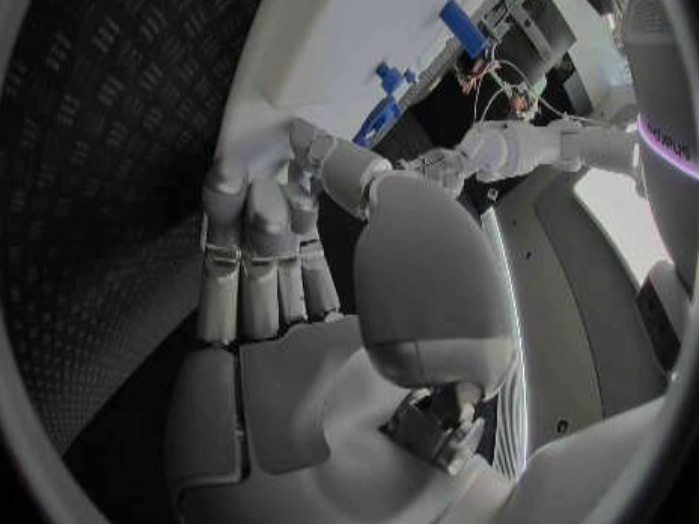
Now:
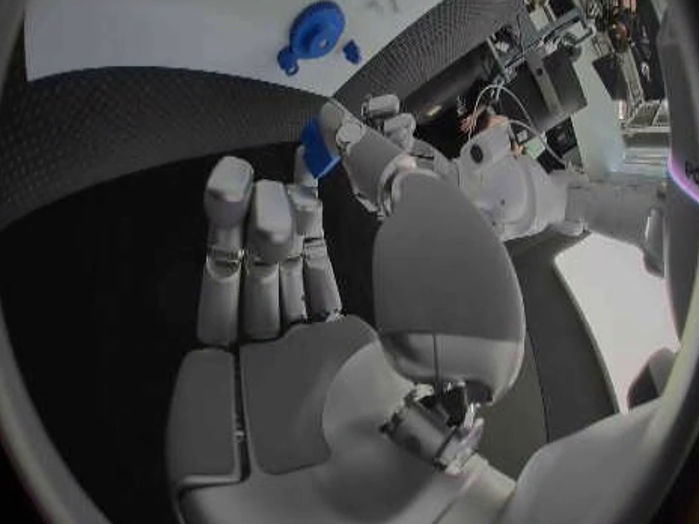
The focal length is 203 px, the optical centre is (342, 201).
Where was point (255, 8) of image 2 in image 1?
[351, 126]
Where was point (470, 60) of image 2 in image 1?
hidden
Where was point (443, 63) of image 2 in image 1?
[445, 60]
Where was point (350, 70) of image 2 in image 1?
hidden
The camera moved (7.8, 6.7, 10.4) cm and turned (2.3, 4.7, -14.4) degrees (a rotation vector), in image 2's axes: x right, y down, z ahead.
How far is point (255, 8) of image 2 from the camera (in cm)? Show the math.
Same point in image 1: (351, 126)
Lens distortion: too large to triangulate
Depth ≈ 12.7 cm
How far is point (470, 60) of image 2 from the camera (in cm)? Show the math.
Same point in image 1: hidden, so can't triangulate
Depth ≈ 106.1 cm
